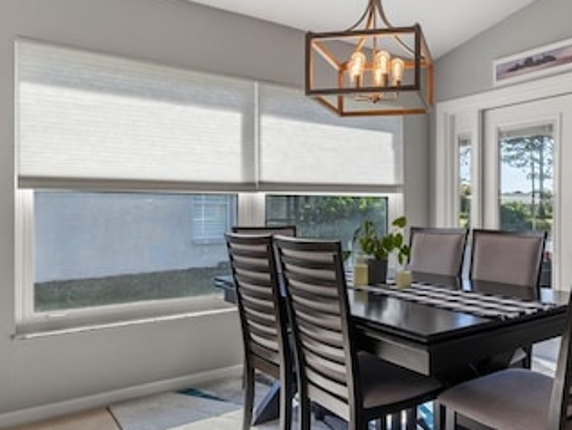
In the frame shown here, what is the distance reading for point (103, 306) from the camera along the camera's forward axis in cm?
352

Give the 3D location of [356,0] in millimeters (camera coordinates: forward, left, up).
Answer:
(3655, -510, 1479)

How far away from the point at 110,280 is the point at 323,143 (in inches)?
70.4

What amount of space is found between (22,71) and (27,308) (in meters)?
1.30

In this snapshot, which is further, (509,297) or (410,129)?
(410,129)

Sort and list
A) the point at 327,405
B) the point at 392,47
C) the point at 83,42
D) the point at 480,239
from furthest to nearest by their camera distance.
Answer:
the point at 392,47
the point at 83,42
the point at 480,239
the point at 327,405

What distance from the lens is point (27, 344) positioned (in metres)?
3.24

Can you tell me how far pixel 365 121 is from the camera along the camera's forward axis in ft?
14.3

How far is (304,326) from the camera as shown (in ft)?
6.91

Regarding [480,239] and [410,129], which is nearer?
[480,239]

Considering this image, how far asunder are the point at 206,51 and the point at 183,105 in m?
0.41

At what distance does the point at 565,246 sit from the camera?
3433 mm

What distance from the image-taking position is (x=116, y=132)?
348cm

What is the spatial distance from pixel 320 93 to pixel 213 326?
2.00 meters

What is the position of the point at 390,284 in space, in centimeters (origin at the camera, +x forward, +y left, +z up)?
(267, -55, -36)

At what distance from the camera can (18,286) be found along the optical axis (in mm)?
3276

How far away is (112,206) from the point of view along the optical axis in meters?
3.54

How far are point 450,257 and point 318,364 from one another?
4.15 ft

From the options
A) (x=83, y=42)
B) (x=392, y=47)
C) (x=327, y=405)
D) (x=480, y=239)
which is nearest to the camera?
(x=327, y=405)

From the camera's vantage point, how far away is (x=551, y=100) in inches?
140

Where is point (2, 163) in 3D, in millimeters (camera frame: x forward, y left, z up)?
(3196, 1455, 267)

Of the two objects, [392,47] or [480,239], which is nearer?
[480,239]

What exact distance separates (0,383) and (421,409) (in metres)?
2.31
